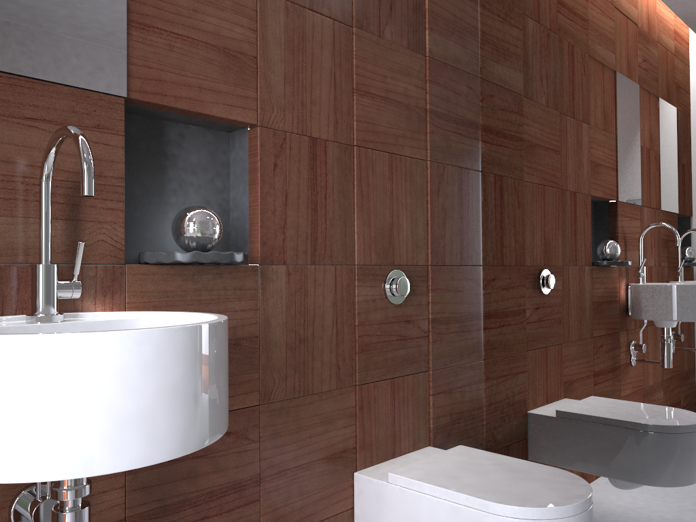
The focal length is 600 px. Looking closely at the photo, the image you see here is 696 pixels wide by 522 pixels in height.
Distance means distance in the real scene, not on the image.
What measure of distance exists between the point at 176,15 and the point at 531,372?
143cm

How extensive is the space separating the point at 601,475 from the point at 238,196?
130cm

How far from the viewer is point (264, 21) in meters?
1.40

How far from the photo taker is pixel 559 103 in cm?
185

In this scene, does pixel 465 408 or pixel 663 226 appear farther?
pixel 465 408

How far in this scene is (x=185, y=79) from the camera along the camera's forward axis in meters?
1.25

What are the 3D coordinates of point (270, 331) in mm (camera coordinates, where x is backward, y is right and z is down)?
(-1391, -180, 162)

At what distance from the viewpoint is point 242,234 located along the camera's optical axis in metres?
1.42

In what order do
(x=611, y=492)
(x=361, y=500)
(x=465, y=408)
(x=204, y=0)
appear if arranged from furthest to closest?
(x=465, y=408)
(x=611, y=492)
(x=361, y=500)
(x=204, y=0)

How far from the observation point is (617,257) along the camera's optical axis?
1.72 meters

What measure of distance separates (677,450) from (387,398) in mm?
781

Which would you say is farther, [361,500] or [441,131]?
[441,131]

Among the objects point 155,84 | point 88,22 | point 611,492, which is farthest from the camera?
point 611,492

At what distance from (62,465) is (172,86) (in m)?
0.80

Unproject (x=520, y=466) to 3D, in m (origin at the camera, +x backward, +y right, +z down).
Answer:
(-1.53, 0.44, 0.52)

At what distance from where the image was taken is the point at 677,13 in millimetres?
1617

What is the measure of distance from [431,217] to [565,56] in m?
0.64

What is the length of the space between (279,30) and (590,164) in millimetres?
980

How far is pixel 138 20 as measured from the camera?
1175mm

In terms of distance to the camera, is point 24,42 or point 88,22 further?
point 88,22

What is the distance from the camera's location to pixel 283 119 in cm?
143

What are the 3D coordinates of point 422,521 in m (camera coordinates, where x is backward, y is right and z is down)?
(-1.42, 0.17, 0.61)

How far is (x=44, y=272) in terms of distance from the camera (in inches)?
38.5
